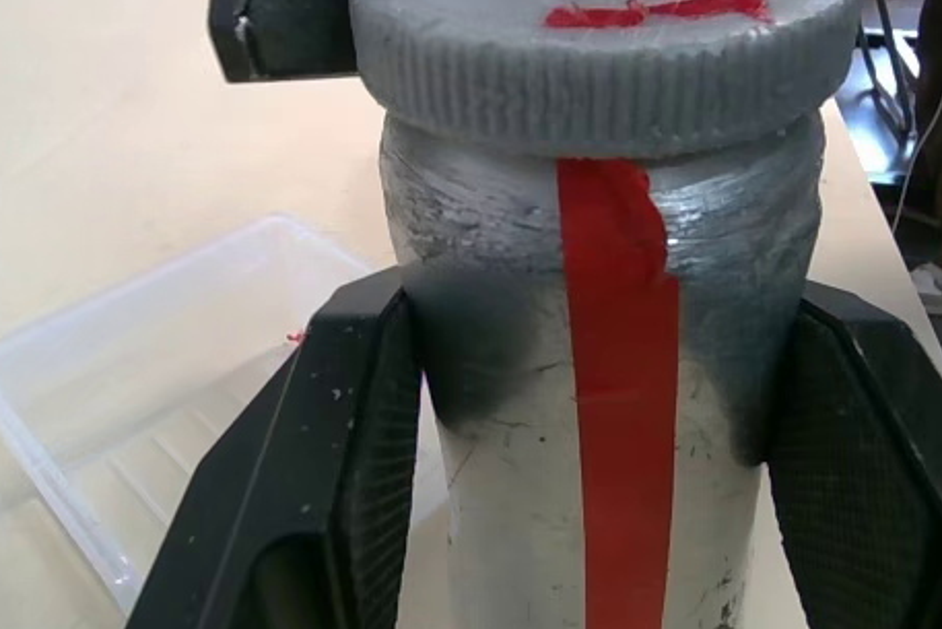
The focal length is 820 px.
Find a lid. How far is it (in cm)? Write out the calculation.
Location: (602, 9)
Edge pixels: (355, 26), (856, 26)
Apparent span = 856 - 355 = 501 px
Real span ≈ 4.3 cm
Depth = focal length * real span / apparent span = 820 * 4.3 / 501 = 7.0 cm
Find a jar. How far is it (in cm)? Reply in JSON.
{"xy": [607, 516], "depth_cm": 8.3}
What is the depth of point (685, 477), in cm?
8.1
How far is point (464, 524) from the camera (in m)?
0.096
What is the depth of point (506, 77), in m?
0.062
